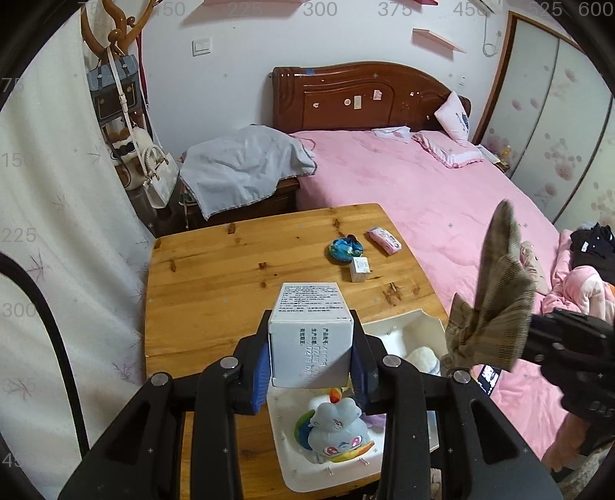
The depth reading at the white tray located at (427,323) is 15 in.
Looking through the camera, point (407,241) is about 29 in away.
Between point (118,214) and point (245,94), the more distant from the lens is point (245,94).
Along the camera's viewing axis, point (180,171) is 31 in out.
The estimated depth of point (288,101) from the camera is 38 in.
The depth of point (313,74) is 35 in.
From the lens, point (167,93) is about 29 in away.
